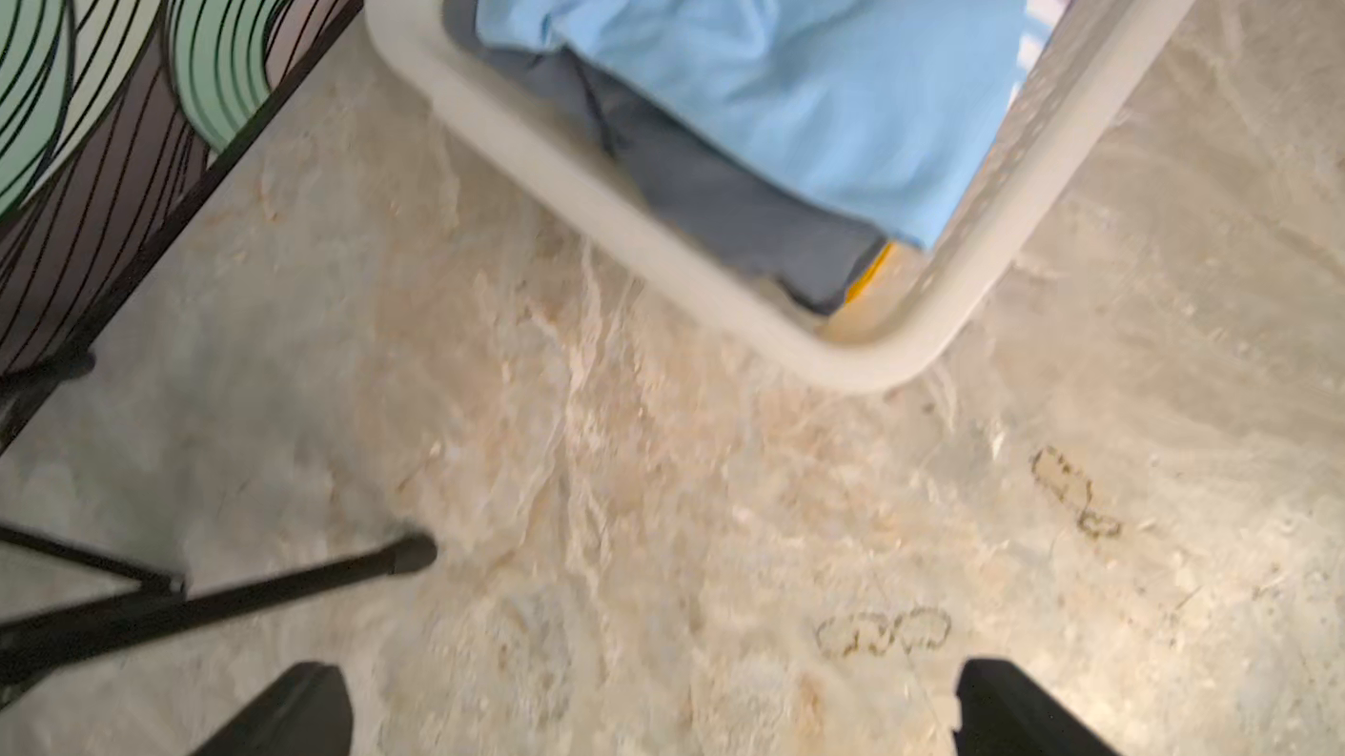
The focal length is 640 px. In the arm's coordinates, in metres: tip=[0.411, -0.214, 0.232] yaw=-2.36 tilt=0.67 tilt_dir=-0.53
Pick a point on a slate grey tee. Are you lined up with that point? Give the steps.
Slate grey tee: pixel (737, 194)
Where the gripper would land if lowered vertically: (744, 518)
Offset right in the image ≈ 0.006 m
Offset up in the image ≈ 0.122 m
Image right, in the arm's axes = (cos(yaw), sin(yaw)) = (cos(-2.36), sin(-2.36)) = (-0.710, -0.704)
Image up, in the arm's axes = (-sin(yaw), cos(yaw)) = (0.704, -0.710)
Move = offset right * image right + offset up * image up = 0.006 * (-0.710, -0.704) + 0.122 * (0.704, -0.710) = (0.082, -0.091) m
Target = tip + move = (0.411, -0.214) + (0.082, -0.091) = (0.493, -0.305) m
Distance to move = sqrt(0.082^2 + (-0.091)^2) = 0.122 m
Lined up (within 0.02 m)? 0.122 >= 0.02, so no
